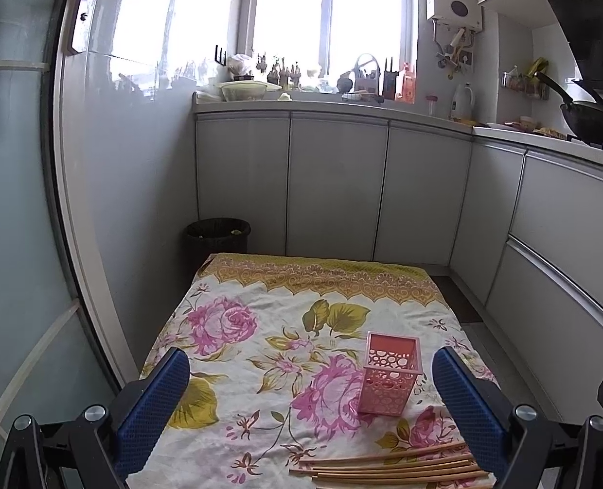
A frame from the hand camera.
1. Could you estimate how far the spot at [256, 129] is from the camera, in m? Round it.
The depth of the spot at [256, 129] is 1.15 m.
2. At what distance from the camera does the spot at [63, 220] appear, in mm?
The spot at [63, 220] sits 332 mm from the camera.
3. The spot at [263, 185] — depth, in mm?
The spot at [263, 185] appears at a camera distance of 1242 mm.
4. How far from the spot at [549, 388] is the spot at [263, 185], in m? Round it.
A straight line from the spot at [263, 185] to the spot at [549, 388] would be 1.29 m long.
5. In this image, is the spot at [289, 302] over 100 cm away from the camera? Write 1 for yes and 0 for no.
0
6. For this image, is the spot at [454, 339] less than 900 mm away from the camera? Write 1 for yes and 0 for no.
1
